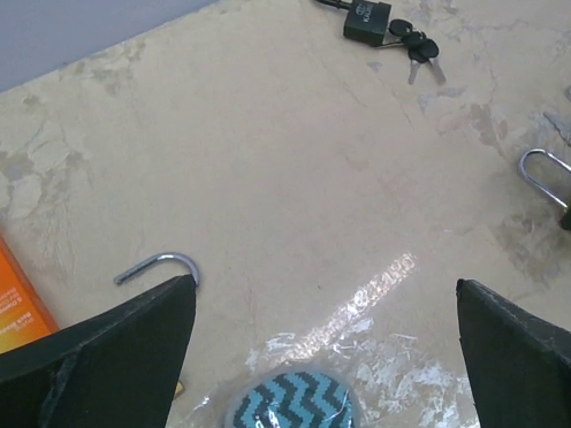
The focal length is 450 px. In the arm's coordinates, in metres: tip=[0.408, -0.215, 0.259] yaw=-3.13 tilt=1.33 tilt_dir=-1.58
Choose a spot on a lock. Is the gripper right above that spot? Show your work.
Lock: at (366, 24)
Spot straight below the gripper: (301, 374)
Offset right in the picture ≈ 0.055 m
Offset up in the picture ≈ 0.383 m
Picture right, in the arm's axes = (cos(yaw), sin(yaw)) = (cos(-3.13), sin(-3.13)) = (-1.000, -0.012)
Picture up, in the arm's axes = (-sin(yaw), cos(yaw)) = (0.012, -1.000)
Move = offset right × picture right + offset up × picture up = 0.055 × (-1.000, -0.012) + 0.383 × (0.012, -1.000) = (-0.050, -0.384) m
Goal = tip + move = (0.408, -0.215) + (-0.050, -0.384) = (0.358, -0.599) m
Length of the move = √((-0.050)² + (-0.384)²) = 0.387 m
Lined up (within 0.02 m)? 0.387 ≥ 0.02, so no
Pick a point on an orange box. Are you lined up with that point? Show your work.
Orange box: at (13, 318)
Spot straight below the gripper: (301, 374)
Offset right in the picture ≈ -0.212 m
Offset up in the picture ≈ 0.037 m
Picture right, in the arm's axes = (cos(yaw), sin(yaw)) = (cos(-3.13), sin(-3.13)) = (-1.000, -0.012)
Picture up, in the arm's axes = (-sin(yaw), cos(yaw)) = (0.012, -1.000)
Move = offset right × picture right + offset up × picture up = -0.212 × (-1.000, -0.012) + 0.037 × (0.012, -1.000) = (0.212, -0.034) m
Goal = tip + move = (0.408, -0.215) + (0.212, -0.034) = (0.620, -0.249) m
Length of the move = √(0.212² + (-0.034)²) = 0.215 m
Lined up (within 0.02 m)? 0.215 ≥ 0.02, so no
